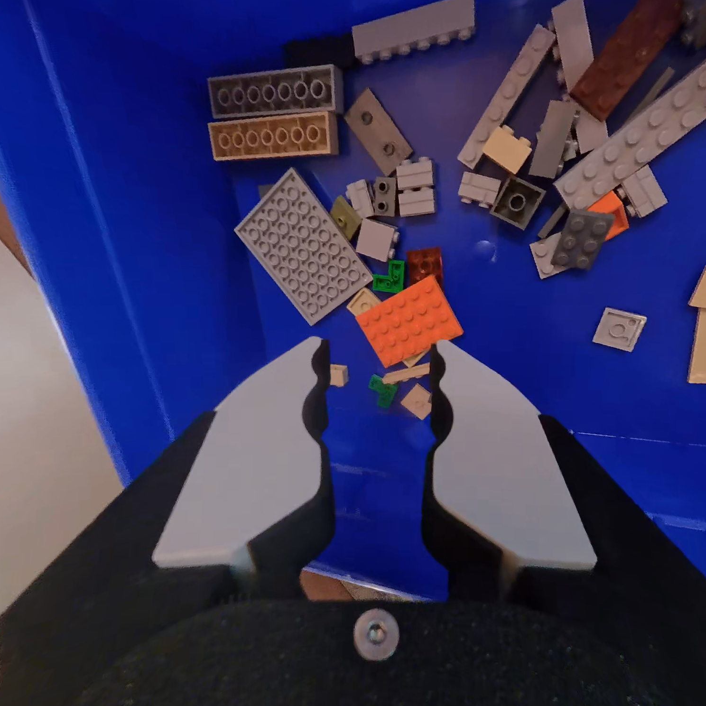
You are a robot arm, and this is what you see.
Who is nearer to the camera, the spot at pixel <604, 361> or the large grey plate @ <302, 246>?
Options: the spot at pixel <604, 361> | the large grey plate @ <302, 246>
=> the spot at pixel <604, 361>
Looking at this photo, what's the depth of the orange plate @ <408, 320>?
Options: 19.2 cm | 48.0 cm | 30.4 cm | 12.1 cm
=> 19.2 cm
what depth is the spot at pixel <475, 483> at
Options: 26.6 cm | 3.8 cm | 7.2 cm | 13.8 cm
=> 7.2 cm
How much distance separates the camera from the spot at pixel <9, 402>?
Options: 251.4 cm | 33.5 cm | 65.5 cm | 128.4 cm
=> 33.5 cm
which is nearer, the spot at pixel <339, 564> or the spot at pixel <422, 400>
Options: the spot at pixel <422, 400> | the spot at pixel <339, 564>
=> the spot at pixel <339, 564>
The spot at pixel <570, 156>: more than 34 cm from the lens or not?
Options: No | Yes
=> No
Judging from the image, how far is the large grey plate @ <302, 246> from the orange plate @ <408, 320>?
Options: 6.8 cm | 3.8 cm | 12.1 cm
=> 6.8 cm
